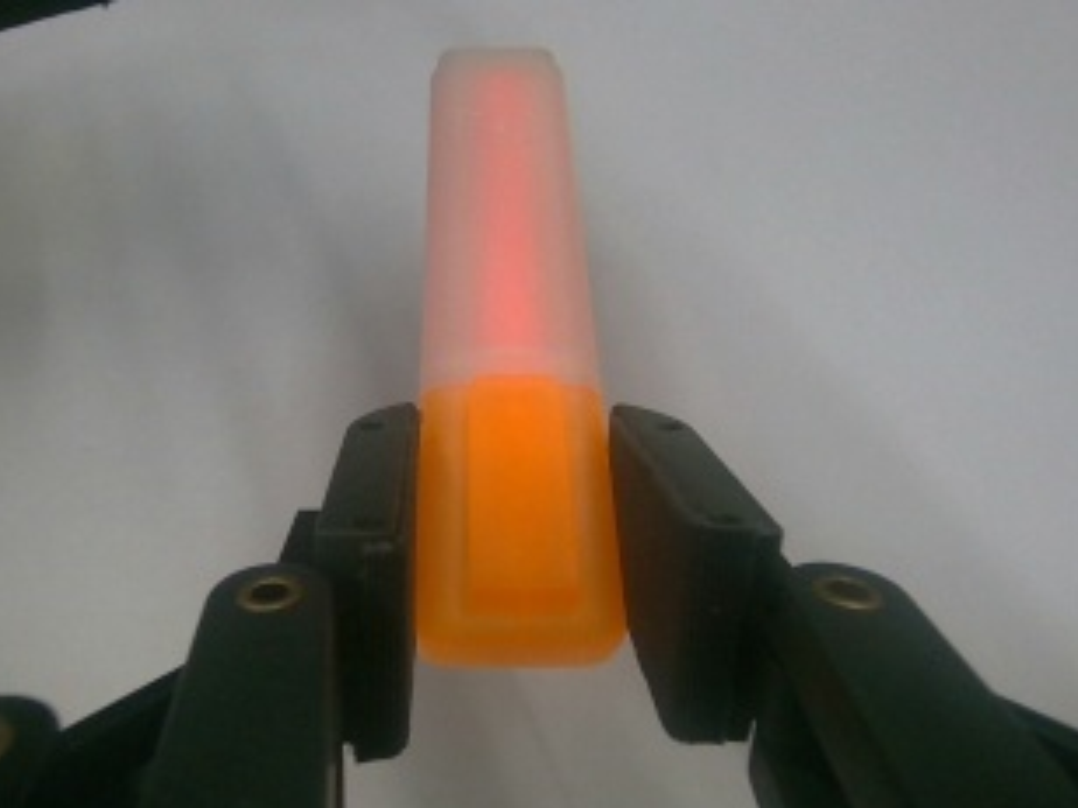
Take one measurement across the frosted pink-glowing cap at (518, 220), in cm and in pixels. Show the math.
Actual size ~ 2.2 cm
Edges: (428, 220), (579, 220)
Size in pixels = 579 - 428 = 151 px
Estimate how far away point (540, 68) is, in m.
0.14
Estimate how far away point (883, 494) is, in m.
0.16
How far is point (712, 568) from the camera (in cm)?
6.8
